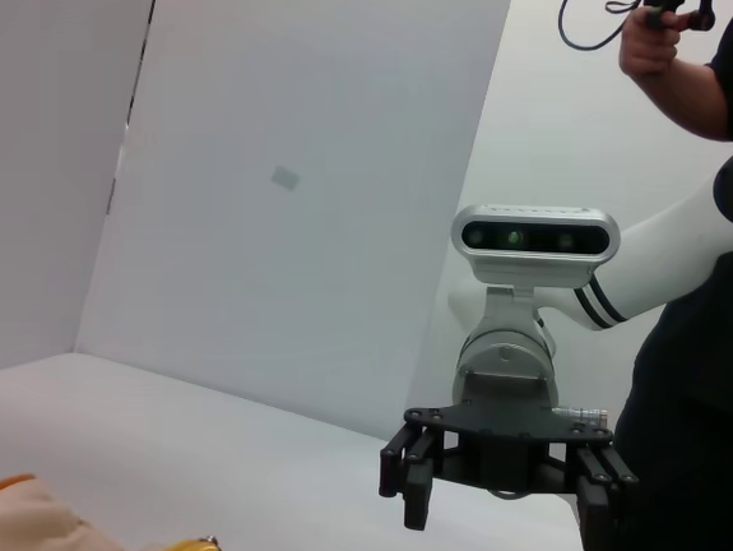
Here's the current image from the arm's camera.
further back: the bag at (x=35, y=535) or the spot at (x=476, y=97):
The spot at (x=476, y=97).
the spot at (x=216, y=383) camera range:
928 mm.
farther object (the spot at (x=131, y=163) | the spot at (x=100, y=394)):
The spot at (x=131, y=163).
depth to the spot at (x=406, y=399):
911 mm.
the spot at (x=374, y=105) depth:
901 mm.
the spot at (x=222, y=204) camera distance:
922 mm.
